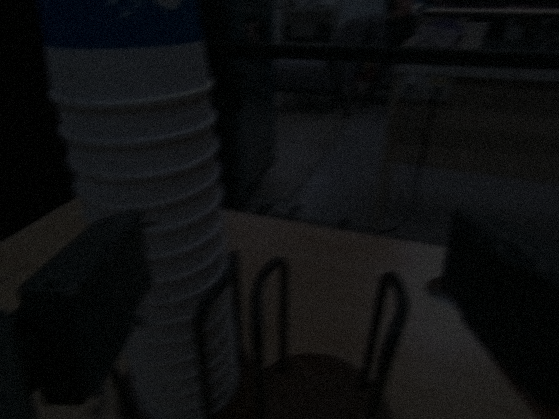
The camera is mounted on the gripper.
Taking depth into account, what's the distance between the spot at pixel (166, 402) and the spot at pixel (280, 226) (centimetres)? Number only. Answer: 29.9
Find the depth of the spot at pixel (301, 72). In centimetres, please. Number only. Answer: 318.5
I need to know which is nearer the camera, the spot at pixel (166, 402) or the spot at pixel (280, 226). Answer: spot at pixel (166, 402)
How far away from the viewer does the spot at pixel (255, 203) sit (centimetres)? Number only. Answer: 191.8
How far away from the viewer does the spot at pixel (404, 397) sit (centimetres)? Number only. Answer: 30.0
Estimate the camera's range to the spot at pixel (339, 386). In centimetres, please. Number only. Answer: 29.4
